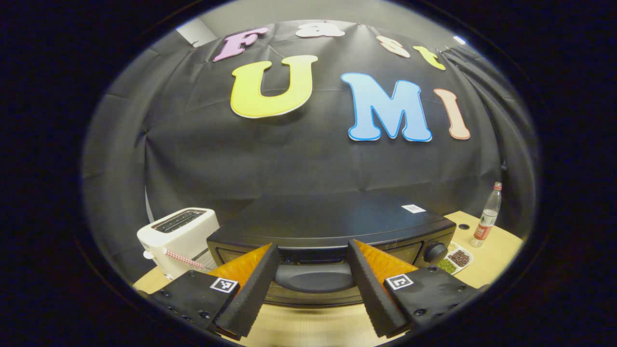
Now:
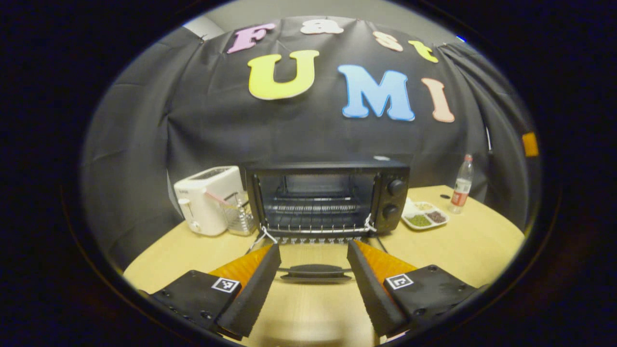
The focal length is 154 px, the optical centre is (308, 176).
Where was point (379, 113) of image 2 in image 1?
[393, 135]
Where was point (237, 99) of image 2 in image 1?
[219, 117]
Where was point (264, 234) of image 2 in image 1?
hidden
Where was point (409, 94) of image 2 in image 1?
[425, 109]
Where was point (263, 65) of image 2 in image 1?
[250, 74]
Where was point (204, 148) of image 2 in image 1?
[182, 176]
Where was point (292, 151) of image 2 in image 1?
[285, 186]
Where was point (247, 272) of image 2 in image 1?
on the gripper
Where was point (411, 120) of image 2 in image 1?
[429, 141]
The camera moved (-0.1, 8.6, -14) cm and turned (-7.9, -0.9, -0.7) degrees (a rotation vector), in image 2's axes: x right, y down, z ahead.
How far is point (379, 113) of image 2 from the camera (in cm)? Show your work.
Match in image 1: (393, 135)
Lens distortion: too large to triangulate
Estimated depth ≈ 57.3 cm
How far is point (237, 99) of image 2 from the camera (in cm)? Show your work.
Match in image 1: (219, 117)
Lens distortion: too large to triangulate
Estimated depth ≈ 56.8 cm
